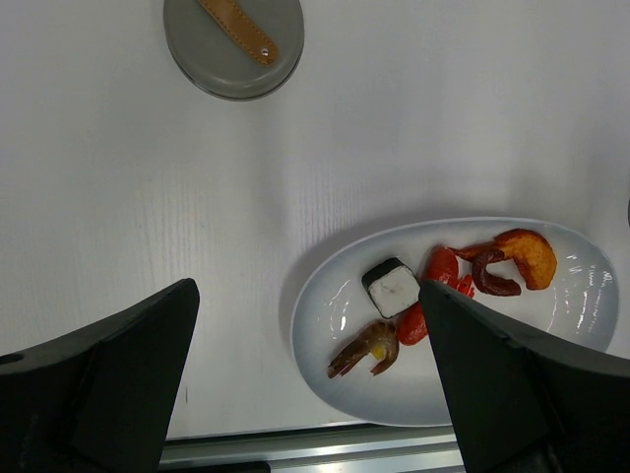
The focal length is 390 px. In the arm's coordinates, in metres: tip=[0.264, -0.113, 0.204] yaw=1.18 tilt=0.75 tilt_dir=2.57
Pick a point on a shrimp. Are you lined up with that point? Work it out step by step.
Shrimp: at (377, 337)
Spot straight below the gripper: (278, 232)
Gap right in the picture: about 0.088 m
Gap up in the picture: about -0.096 m
Picture right, in the arm's axes = (cos(yaw), sin(yaw)) = (cos(1.18), sin(1.18)) = (0.381, 0.925)
Picture up, in the arm's axes = (-sin(yaw), cos(yaw)) = (-0.925, 0.381)
Move = gap right * picture right + gap up * picture up = 0.088 * (0.381, 0.925) + (-0.096) * (-0.925, 0.381) = (0.122, 0.045) m
Target = tip + move = (0.264, -0.113) + (0.122, 0.045) = (0.386, -0.068) m
Length of the move = sqrt(0.122^2 + 0.045^2) = 0.130 m
Lined up (within 0.02 m)? 0.130 >= 0.02, so no
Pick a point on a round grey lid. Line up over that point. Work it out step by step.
Round grey lid: at (213, 61)
Spot straight below the gripper: (278, 232)
Gap right in the picture: about -0.051 m
Gap up in the picture: about 0.134 m
Picture right, in the arm's axes = (cos(yaw), sin(yaw)) = (cos(1.18), sin(1.18)) = (0.381, 0.925)
Picture up, in the arm's axes = (-sin(yaw), cos(yaw)) = (-0.925, 0.381)
Move = gap right * picture right + gap up * picture up = -0.051 * (0.381, 0.925) + 0.134 * (-0.925, 0.381) = (-0.143, 0.004) m
Target = tip + move = (0.264, -0.113) + (-0.143, 0.004) = (0.121, -0.109) m
Length of the move = sqrt((-0.143)^2 + 0.004^2) = 0.143 m
Already lined up (within 0.02 m)? 0.143 >= 0.02, so no
